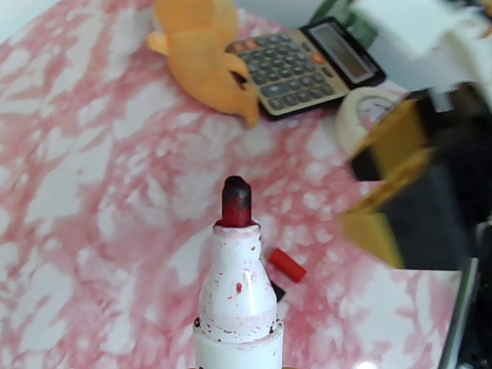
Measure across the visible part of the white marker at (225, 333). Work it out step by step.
True span ≈ 1.4 cm
Endpoints: (193, 333), (283, 333)
Span in the image = 283 - 193 = 90 px
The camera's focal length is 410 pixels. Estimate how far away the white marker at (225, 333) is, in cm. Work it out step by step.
Distance = focal length · true span / span in the image = 410 · 1.4 / 90 = 6.4 cm
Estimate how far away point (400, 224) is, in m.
0.172
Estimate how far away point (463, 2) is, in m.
0.145
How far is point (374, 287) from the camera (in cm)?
39.1
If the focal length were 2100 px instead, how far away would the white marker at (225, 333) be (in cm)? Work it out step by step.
Distance = focal length · true span / span in the image = 2100 · 1.4 / 90 = 32.7 cm
